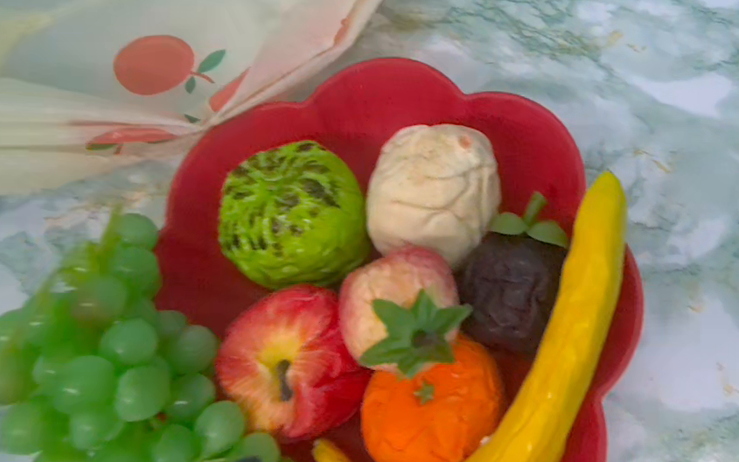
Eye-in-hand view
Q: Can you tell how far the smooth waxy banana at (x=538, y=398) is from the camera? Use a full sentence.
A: The smooth waxy banana at (x=538, y=398) lies at roughly 241 millimetres from the camera.
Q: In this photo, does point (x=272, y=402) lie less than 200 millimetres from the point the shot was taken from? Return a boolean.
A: false
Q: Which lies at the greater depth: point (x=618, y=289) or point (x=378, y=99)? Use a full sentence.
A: For point (x=618, y=289) versus point (x=378, y=99), the deeper object is point (x=378, y=99).
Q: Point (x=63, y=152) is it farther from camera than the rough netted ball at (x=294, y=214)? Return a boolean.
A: true
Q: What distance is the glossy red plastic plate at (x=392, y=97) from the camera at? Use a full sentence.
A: The glossy red plastic plate at (x=392, y=97) lies at roughly 333 millimetres from the camera.
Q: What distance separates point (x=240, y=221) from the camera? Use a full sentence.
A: The photo places point (x=240, y=221) at a depth of 308 millimetres.
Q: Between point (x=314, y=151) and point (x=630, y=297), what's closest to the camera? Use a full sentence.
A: In the depth comparison of point (x=314, y=151) and point (x=630, y=297), the closer one is point (x=630, y=297).
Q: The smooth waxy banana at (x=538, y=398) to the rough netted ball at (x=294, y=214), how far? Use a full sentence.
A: A string stretched from the smooth waxy banana at (x=538, y=398) to the rough netted ball at (x=294, y=214) would measure 135 millimetres.
